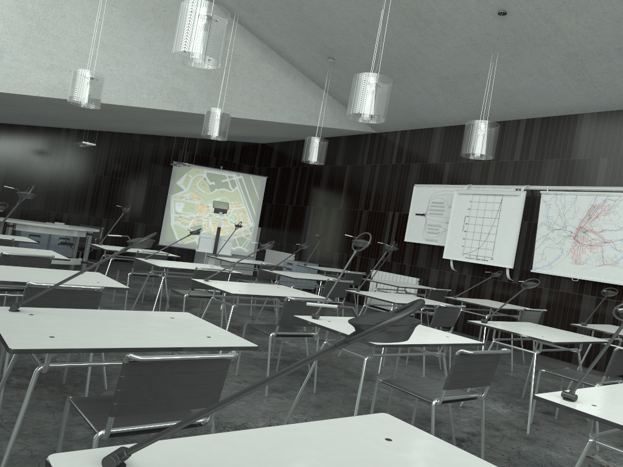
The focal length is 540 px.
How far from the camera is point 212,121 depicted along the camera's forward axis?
7049 millimetres

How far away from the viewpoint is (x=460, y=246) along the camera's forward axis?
8.09 metres

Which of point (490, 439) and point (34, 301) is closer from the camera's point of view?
point (34, 301)

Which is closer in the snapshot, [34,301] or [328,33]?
[34,301]

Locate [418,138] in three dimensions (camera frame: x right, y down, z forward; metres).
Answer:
(1.86, -1.65, 9.40)

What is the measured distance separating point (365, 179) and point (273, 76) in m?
2.70

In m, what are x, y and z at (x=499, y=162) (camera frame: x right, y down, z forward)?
(2.80, -1.06, 8.05)

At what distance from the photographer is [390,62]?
25.6ft

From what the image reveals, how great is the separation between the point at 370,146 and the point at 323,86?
1643 millimetres

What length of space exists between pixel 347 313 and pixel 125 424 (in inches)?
269

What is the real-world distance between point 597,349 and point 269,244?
4633mm

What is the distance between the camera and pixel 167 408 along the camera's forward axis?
1783 mm

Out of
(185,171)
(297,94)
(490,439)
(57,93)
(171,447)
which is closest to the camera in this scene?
(171,447)

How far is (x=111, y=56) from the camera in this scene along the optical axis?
23.8 feet

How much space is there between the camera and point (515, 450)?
335 centimetres

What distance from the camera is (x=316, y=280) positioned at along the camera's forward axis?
19.9ft

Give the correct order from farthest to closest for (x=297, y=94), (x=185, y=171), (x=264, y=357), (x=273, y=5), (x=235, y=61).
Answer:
(x=185, y=171) > (x=297, y=94) > (x=235, y=61) > (x=273, y=5) > (x=264, y=357)

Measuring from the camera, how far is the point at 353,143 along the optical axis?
1073 cm

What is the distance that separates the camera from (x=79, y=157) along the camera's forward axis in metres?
10.9

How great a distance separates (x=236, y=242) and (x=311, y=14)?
5574 mm

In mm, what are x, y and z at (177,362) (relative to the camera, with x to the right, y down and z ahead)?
(-434, 418, 1746)

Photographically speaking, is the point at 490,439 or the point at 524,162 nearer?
the point at 490,439

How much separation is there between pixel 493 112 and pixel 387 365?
4.60m
